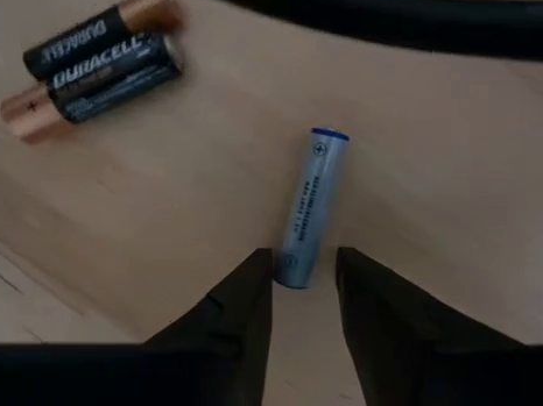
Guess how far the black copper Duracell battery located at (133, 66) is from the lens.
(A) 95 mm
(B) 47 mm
(A) 95 mm

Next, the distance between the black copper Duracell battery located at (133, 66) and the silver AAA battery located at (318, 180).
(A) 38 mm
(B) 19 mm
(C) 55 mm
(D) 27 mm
(C) 55 mm

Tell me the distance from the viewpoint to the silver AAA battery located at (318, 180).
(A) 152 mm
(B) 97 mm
(B) 97 mm

